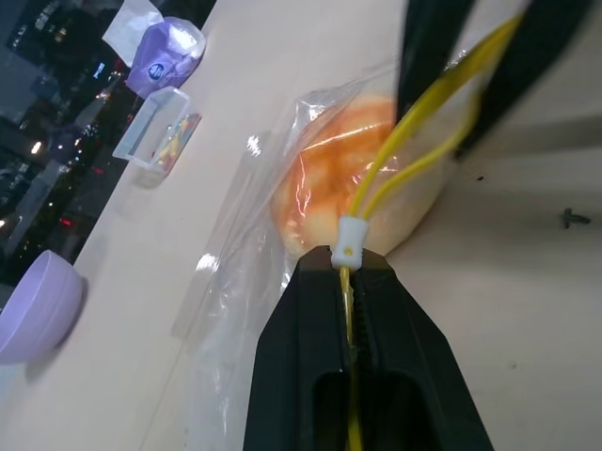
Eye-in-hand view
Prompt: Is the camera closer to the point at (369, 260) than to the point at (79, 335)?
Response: Yes

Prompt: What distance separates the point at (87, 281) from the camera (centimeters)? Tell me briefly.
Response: Close to 47.2 cm.

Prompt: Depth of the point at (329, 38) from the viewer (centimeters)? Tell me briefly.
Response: I'd estimate 30.2 cm.

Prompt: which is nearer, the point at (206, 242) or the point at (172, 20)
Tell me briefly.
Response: The point at (206, 242) sits closer.

